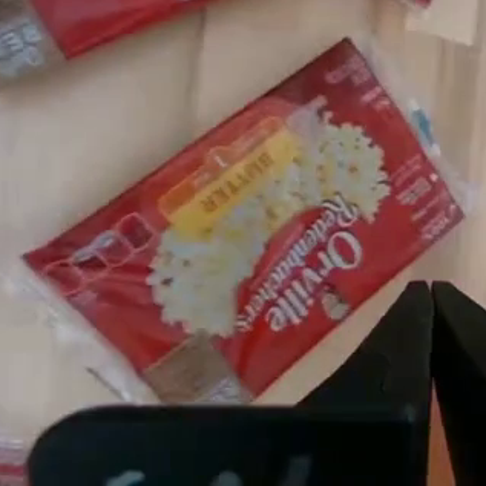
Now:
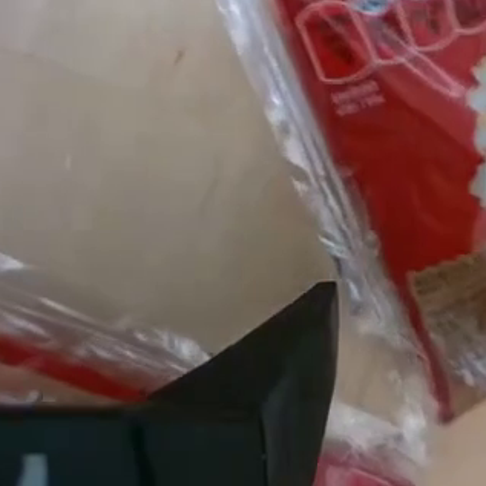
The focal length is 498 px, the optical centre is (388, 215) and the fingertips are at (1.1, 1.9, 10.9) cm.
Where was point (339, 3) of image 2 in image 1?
[61, 261]
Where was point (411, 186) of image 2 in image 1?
[124, 334]
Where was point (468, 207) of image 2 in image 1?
[164, 329]
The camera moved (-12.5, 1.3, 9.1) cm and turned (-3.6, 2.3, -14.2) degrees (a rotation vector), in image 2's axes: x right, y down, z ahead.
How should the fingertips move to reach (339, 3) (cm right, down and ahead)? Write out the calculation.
Match in image 1: (61, 261)
Lens distortion: small
With the camera's turn undone = (61, 261) rotated by (3.6, -2.3, 14.2) degrees = (34, 144)
Parallax in x = 34 - 339 = -305 px
Pixels from centre = 34 - 388 = -354 px
Depth = (focal length · move right - pixels from centre · move ahead) / parallax = (498 · (-12.5) - (-354) · 9.1) / (-305) = (-6225 - (-3221.4)) / (-305) = -3003.6 / (-305) = 9.8 cm
Right of the camera = (x - centre x) · depth / focal length = (339 - 388) · 9.8 / 498 = -1.0 cm
Down from the camera = (y - centre y) · depth / focal length = (3 - 215) · 9.8 / 498 = -4.2 cm
From the fingertips = (right, down, depth) - fingertips = (-1.0, -4.2, 9.8) - (1.1, 1.9, 10.9) = (-2.1, -6.1, -1.1) cm
Would the fingertips close on that exact spot? no
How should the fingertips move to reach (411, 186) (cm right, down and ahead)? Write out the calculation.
Match in image 1: (124, 334)
Lens distortion: small
With the camera's turn undone = (124, 334) rotated by (3.6, -2.3, 14.2) degrees = (83, 233)
Parallax in x = 83 - 411 = -328 px
Pixels from centre = 83 - 388 = -305 px
Depth = (focal length · move right - pixels from centre · move ahead) / parallax = (498 · (-12.5) - (-305) · 9.1) / (-328) = (-6225 - (-2775.5)) / (-328) = -3449.5 / (-328) = 10.5 cm
Right of the camera = (x - centre x) · depth / focal length = (411 - 388) · 10.5 / 498 = 0.5 cm
Down from the camera = (y - centre y) · depth / focal length = (186 - 215) · 10.5 / 498 = -0.6 cm
From the fingertips = (right, down, depth) - fingertips = (0.5, -0.6, 10.5) - (1.1, 1.9, 10.9) = (-0.6, -2.5, -0.4) cm
Would the fingertips close on that exact spot? no
